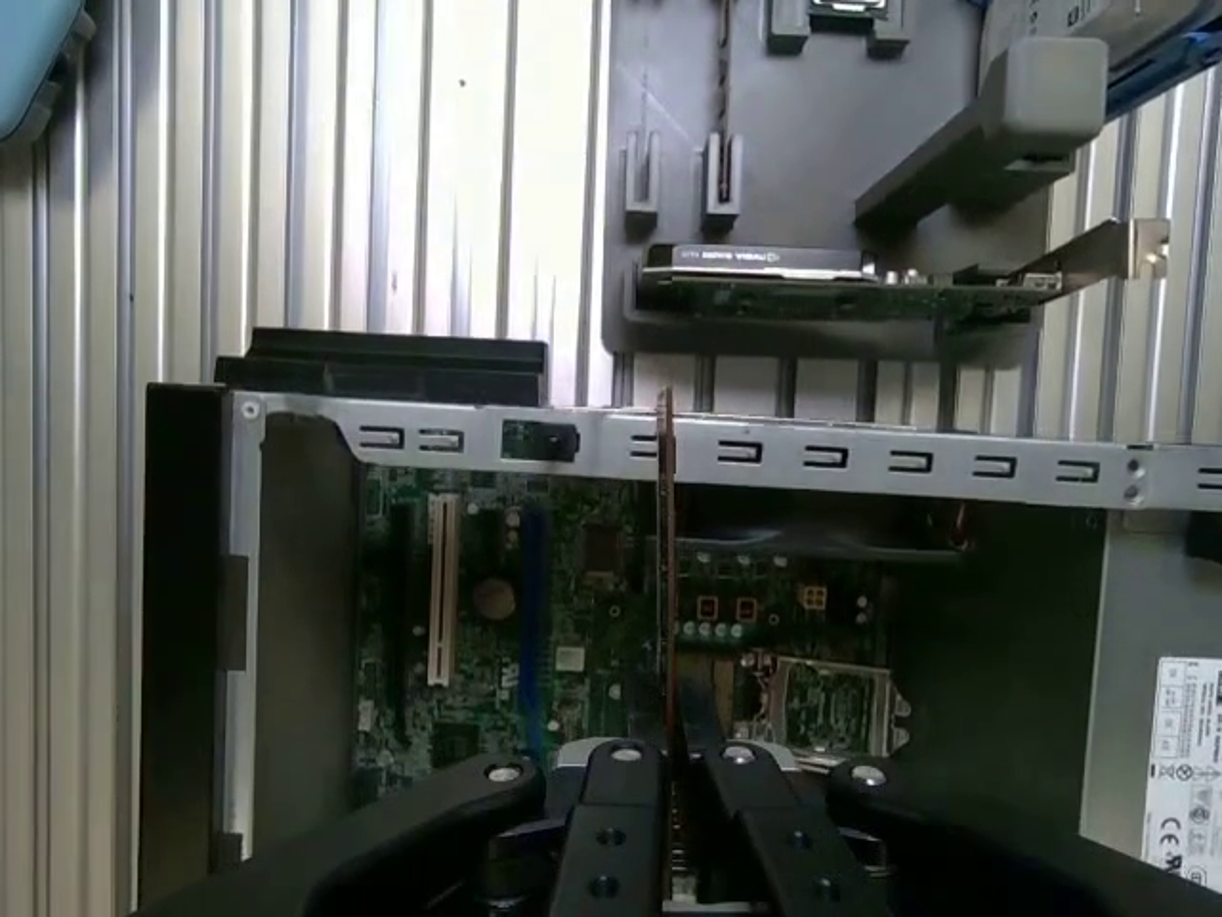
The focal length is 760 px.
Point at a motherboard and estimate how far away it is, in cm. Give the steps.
Position in the image: (510, 629)
Endpoints: (356, 634), (884, 644)
Span in pixels = √((884 - 356)² + (644 - 634)²) = 528 px
Physical span ≈ 24.9 cm
Depth = focal length · physical span / span in pixels = 760 · 24.9 / 528 = 35.8 cm
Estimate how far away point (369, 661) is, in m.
0.354
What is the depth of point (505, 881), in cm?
10.3
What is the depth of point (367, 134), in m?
0.350
